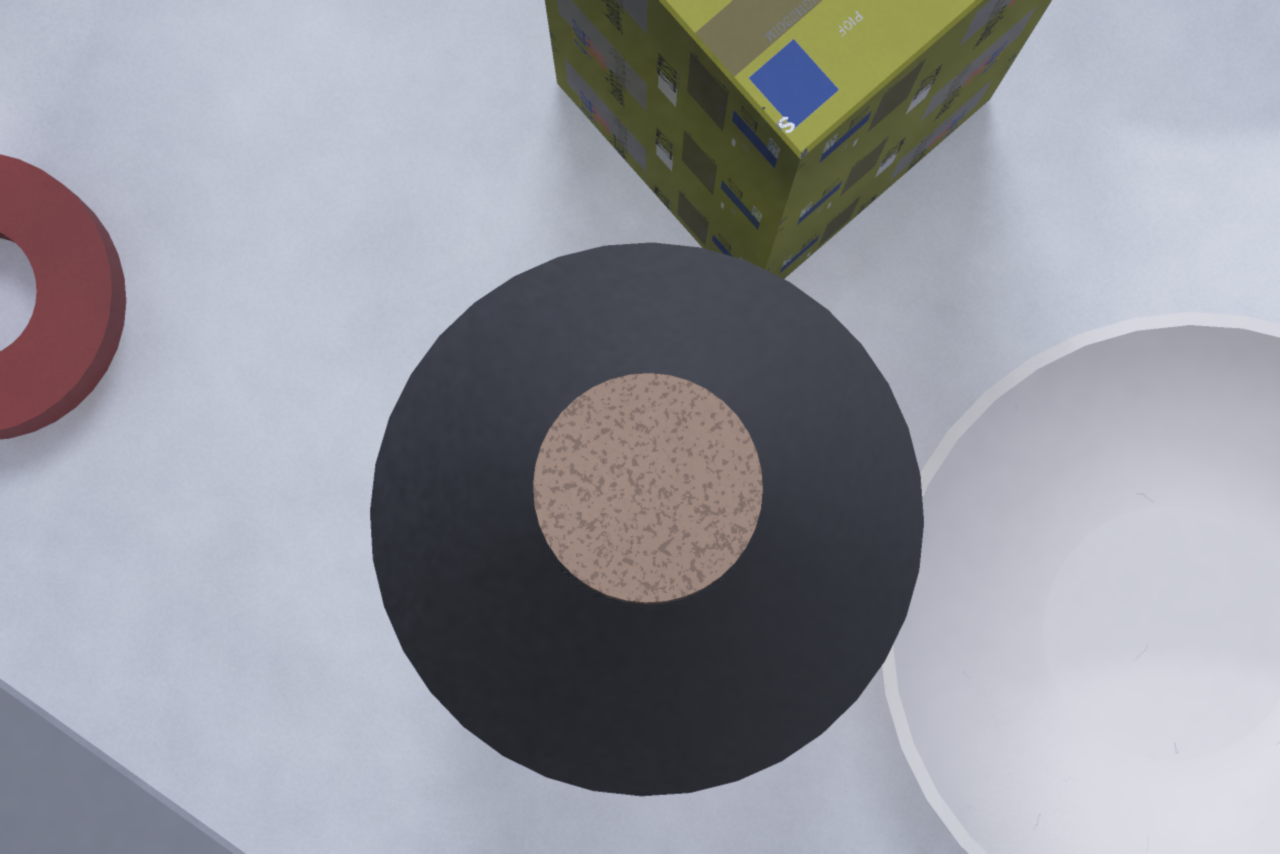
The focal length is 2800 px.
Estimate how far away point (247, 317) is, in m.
0.68
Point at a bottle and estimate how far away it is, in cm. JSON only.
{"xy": [646, 519], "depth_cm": 36.5}
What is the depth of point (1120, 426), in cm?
66.5
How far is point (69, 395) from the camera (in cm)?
66.4
